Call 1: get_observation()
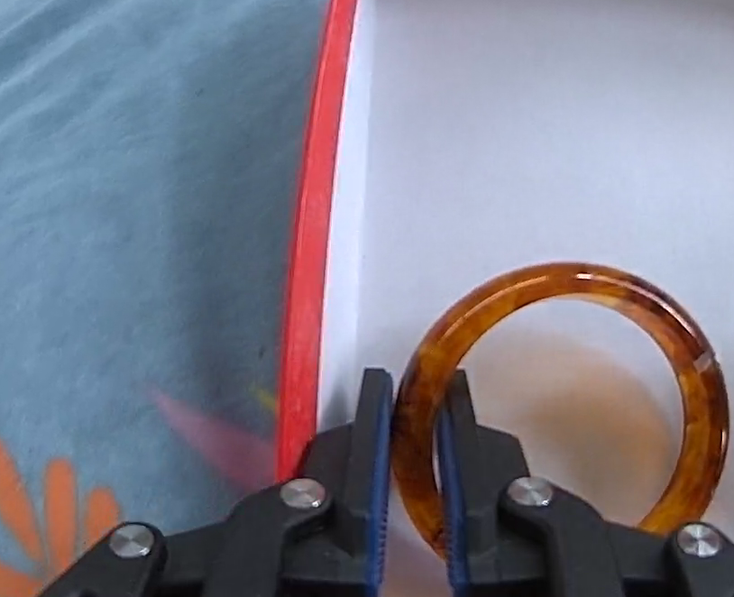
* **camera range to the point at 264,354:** 12.8 cm
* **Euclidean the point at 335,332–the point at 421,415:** 2.6 cm
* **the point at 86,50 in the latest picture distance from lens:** 18.8 cm
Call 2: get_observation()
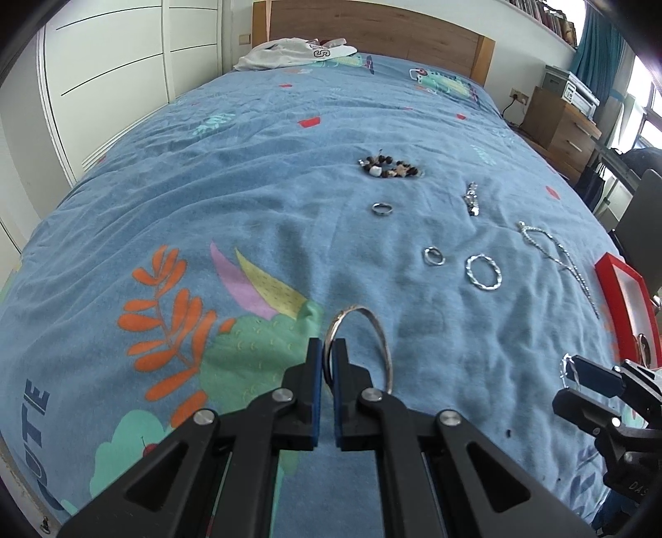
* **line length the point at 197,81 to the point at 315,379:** 177.0 cm
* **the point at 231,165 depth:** 27.1 cm
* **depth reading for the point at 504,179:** 34.2 cm
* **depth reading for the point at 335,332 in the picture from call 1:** 11.9 cm
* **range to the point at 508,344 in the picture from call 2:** 16.9 cm
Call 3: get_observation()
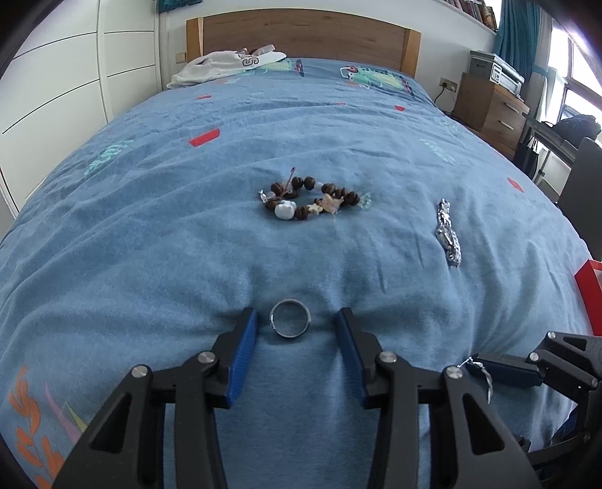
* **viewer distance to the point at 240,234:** 14.1 cm
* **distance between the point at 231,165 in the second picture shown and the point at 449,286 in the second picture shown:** 27.2 cm
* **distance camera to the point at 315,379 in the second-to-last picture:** 9.0 cm
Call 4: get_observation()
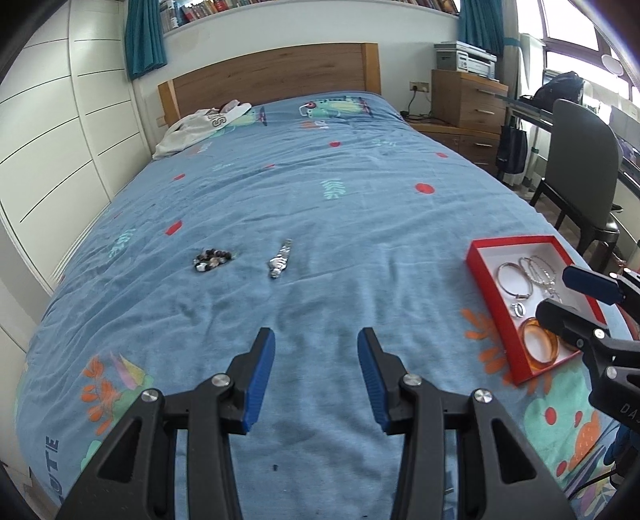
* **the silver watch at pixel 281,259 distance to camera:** 35.5 cm
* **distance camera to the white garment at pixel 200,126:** 108.4 cm
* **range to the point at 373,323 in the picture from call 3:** 10.7 cm
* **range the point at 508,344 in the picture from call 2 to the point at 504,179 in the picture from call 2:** 32.7 cm
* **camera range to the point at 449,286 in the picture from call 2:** 20.0 cm
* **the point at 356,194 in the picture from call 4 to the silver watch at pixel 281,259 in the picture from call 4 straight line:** 22.6 cm
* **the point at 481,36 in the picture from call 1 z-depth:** 15.8 cm
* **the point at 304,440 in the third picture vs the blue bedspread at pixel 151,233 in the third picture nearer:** the point at 304,440 in the third picture
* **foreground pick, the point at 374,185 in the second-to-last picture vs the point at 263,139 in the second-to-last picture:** the point at 374,185 in the second-to-last picture
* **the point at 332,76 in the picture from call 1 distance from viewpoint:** 12.5 cm
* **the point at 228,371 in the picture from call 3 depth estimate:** 6.9 cm
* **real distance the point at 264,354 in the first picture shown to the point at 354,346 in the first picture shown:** 2.1 cm
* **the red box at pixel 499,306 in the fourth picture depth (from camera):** 23.5 cm
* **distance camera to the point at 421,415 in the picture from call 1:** 10.9 cm
